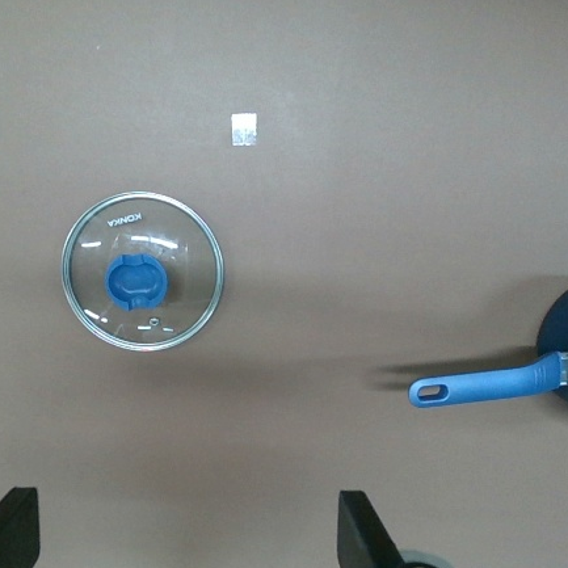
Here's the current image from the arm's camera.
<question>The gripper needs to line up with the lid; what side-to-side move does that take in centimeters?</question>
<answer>6.9 cm to the left</answer>
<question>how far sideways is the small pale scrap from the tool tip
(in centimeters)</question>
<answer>3.0 cm to the right</answer>
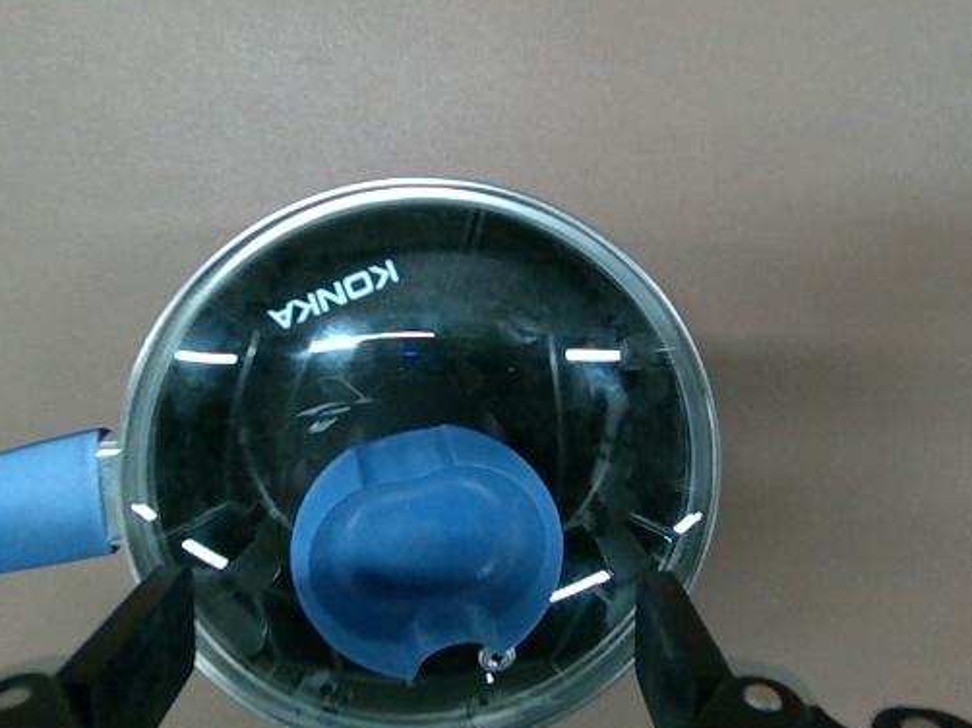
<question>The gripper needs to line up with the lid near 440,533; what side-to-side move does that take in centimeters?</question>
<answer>0.5 cm to the right</answer>
